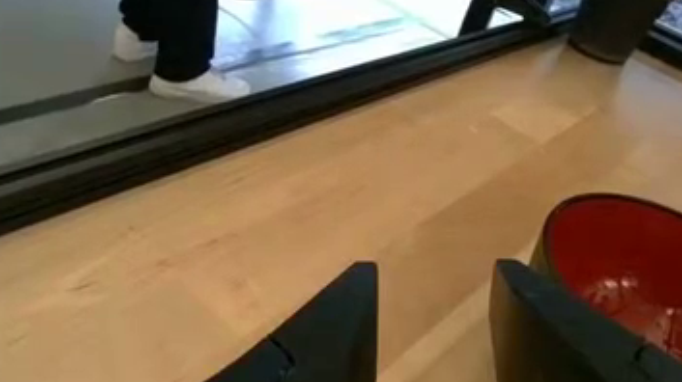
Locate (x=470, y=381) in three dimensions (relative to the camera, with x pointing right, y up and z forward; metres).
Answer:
(0.056, -0.081, 0.266)

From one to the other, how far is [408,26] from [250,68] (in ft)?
3.231

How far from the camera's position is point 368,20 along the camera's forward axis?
9.213ft

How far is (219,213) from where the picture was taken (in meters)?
0.314

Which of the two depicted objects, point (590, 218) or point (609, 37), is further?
point (609, 37)

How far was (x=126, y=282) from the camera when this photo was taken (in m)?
0.267

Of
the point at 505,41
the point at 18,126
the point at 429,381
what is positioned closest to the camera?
the point at 429,381

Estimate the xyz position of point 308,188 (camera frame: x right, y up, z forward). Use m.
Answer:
(-0.017, 0.002, 0.347)

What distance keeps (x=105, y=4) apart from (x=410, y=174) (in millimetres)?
2172

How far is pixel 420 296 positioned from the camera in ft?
0.984

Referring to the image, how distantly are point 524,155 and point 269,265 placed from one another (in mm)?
222

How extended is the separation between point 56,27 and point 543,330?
2.247 meters

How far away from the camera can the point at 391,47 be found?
8.623 ft

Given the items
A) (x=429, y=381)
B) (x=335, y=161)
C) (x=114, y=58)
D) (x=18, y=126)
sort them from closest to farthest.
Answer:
1. (x=429, y=381)
2. (x=335, y=161)
3. (x=18, y=126)
4. (x=114, y=58)

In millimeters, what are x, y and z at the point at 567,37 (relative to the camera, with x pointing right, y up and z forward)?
(245, 166, 658)

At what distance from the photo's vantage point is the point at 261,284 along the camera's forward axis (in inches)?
11.16

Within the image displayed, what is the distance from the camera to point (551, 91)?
0.541 metres

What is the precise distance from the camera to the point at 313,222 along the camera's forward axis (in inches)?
12.76

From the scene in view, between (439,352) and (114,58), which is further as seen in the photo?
(114,58)

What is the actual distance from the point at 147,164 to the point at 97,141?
26 millimetres

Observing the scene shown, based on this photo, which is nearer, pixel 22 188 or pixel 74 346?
pixel 74 346

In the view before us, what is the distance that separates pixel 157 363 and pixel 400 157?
207 mm

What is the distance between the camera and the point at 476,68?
1.768 ft
